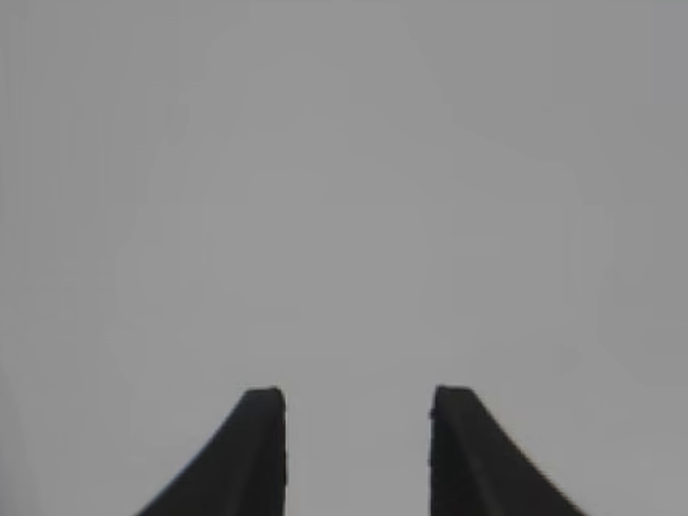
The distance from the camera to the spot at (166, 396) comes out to 557 millimetres.
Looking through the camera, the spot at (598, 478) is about 600 millimetres away.
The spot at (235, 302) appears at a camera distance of 534 millimetres.
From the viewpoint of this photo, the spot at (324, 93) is 490 millimetres away.
